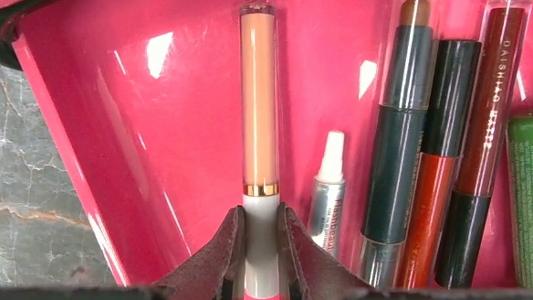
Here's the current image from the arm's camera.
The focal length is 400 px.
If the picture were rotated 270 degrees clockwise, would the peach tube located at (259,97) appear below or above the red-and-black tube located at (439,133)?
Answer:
below
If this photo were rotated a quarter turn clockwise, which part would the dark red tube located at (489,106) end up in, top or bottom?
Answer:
bottom
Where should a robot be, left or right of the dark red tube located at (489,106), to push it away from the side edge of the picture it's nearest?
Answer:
right
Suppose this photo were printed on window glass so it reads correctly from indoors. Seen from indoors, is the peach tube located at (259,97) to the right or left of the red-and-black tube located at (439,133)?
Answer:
left
